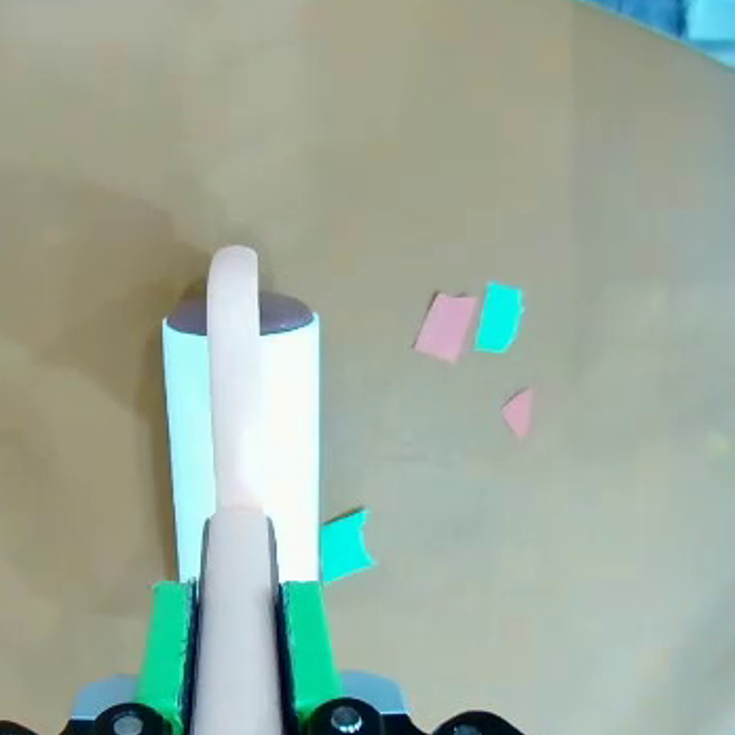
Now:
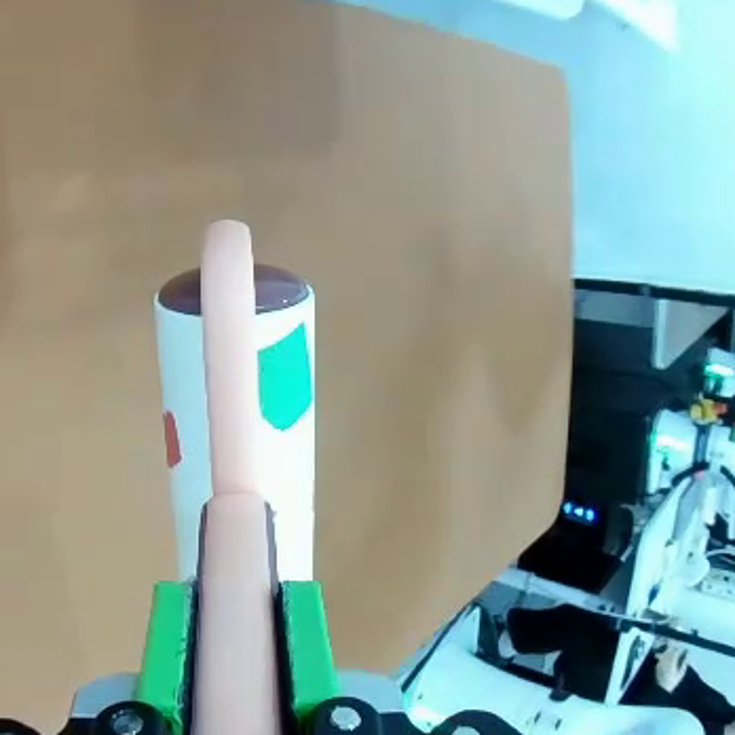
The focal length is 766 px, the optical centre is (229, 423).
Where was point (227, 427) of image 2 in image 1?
moved
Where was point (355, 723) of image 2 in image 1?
on the gripper
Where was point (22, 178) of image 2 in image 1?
[619, 279]
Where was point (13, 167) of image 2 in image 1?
[615, 266]
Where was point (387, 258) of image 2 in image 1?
out of view
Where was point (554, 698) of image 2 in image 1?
out of view
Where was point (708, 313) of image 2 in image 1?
out of view
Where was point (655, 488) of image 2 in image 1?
out of view
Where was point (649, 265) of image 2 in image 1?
out of view
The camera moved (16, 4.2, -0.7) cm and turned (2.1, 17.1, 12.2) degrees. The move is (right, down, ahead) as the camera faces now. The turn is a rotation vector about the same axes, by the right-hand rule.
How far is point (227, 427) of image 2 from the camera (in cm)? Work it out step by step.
In image 1: it moved, so can't triangulate
Depth by eye ~ 15.3 cm
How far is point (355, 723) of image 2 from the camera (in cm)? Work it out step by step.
In image 1: it moves with the camera, so can't triangulate
Depth by eye ~ 10.1 cm
